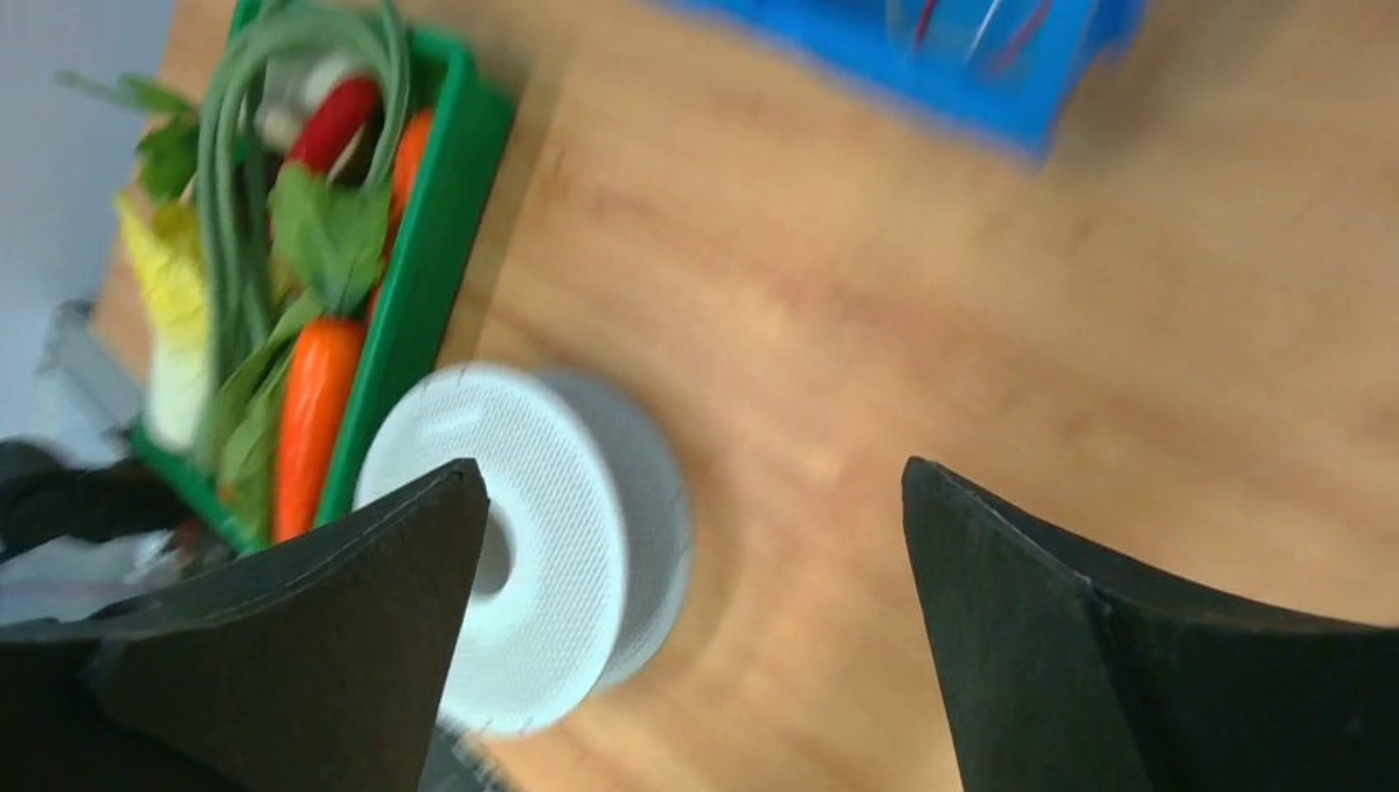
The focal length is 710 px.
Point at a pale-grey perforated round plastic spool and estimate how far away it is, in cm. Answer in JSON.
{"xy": [584, 551], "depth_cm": 35.2}
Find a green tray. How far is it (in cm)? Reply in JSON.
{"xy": [474, 116], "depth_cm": 42.7}
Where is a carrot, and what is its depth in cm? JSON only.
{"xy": [327, 350], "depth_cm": 43.3}
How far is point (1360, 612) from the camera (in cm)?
26.5
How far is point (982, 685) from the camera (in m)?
0.11
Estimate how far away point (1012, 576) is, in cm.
9.5
